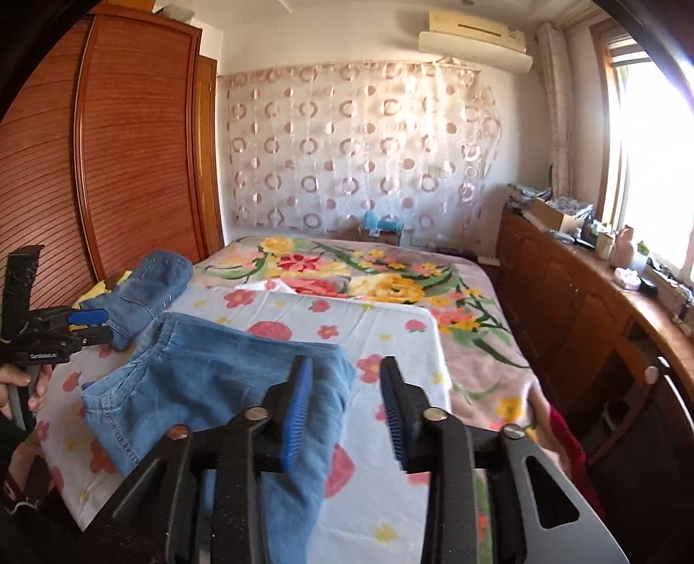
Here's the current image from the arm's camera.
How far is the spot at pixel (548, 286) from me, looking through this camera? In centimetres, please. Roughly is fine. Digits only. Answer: 125
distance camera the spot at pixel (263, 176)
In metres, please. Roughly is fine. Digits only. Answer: 2.06
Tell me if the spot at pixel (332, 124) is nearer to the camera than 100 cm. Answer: No.
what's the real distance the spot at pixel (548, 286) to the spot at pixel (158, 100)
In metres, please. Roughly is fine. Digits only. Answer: 2.20
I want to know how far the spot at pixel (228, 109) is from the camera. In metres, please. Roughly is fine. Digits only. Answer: 1.79
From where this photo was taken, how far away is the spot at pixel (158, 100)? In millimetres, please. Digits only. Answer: 781
